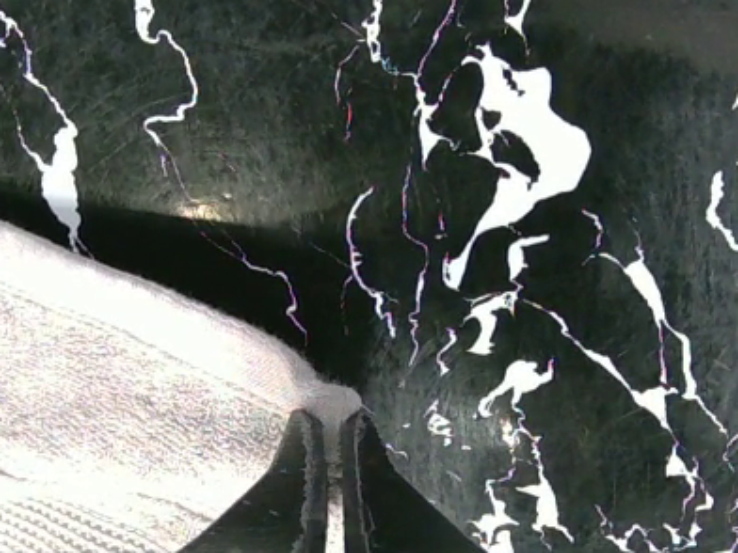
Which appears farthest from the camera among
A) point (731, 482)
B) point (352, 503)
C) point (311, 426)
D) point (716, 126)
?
point (731, 482)

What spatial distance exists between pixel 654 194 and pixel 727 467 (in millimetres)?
76

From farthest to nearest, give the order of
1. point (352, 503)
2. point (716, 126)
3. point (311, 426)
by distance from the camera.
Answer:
point (716, 126) → point (311, 426) → point (352, 503)

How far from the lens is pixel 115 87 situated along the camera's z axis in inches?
7.65

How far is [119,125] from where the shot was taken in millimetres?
197

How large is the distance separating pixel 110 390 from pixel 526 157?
12.1 centimetres

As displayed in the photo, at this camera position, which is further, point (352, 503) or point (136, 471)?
point (136, 471)

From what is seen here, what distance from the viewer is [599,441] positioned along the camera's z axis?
0.650 ft

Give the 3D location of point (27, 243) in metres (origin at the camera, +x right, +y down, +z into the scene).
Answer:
(-0.091, -0.009, 0.193)

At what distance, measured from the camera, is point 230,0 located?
184 millimetres

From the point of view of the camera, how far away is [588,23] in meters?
0.17

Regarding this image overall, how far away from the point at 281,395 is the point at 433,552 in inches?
3.53

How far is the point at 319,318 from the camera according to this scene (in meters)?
0.20

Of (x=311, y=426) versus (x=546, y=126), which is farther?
(x=546, y=126)

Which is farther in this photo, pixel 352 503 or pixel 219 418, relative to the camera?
pixel 219 418

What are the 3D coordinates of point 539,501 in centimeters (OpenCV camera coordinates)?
(4.8, 6.4, 20.5)

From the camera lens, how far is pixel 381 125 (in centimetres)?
18.6

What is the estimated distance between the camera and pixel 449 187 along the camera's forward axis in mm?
187

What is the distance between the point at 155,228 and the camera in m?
0.20

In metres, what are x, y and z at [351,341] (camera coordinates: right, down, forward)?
(-0.005, 0.018, 0.202)

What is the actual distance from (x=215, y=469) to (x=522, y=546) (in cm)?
9.3

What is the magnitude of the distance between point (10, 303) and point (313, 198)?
8.7cm
